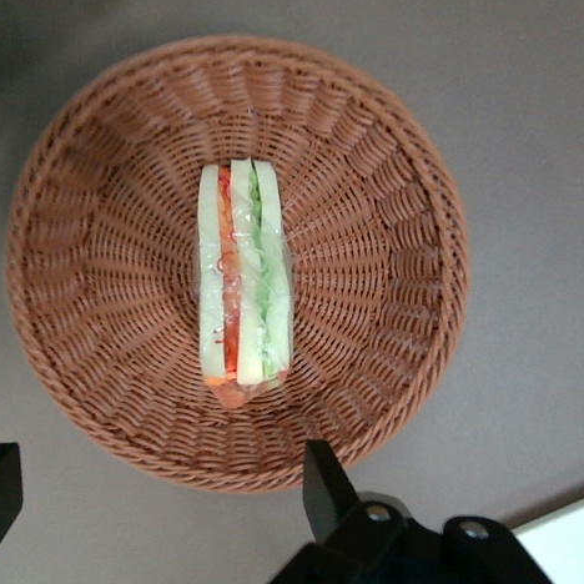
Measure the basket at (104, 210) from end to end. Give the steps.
Physical size ≈ 28.9 cm
Edge pixels: (6, 263), (467, 263)
Apparent size = 467 - 6 = 461 px
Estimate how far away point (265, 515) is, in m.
0.402
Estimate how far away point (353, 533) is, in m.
0.100
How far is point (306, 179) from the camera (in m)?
0.329
